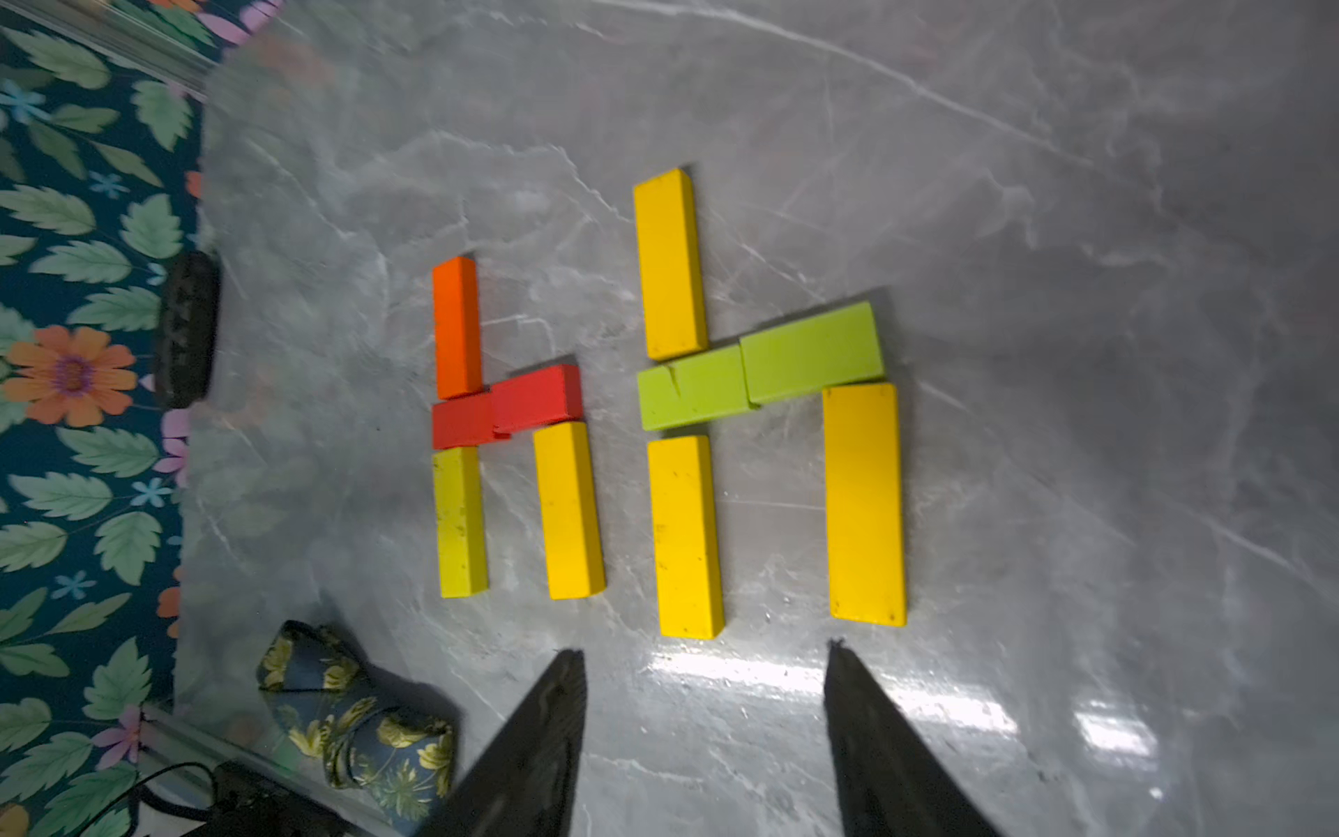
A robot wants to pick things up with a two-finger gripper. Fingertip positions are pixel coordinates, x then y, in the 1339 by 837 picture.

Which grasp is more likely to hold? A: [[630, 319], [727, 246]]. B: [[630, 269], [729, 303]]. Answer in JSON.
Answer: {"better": "B", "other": "off_balance"}

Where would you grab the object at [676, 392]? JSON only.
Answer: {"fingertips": [[777, 301], [796, 431]]}

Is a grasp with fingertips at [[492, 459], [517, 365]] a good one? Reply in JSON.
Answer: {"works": true}

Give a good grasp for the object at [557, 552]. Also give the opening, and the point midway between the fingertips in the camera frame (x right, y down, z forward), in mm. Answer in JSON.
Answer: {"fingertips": [[493, 368], [515, 462]], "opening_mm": 62, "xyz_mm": [-119, 4, 304]}

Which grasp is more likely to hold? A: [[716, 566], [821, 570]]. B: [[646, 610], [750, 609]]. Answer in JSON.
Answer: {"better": "B", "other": "finger_hits_object"}

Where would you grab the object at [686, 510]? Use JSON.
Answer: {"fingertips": [[646, 533], [735, 531]]}

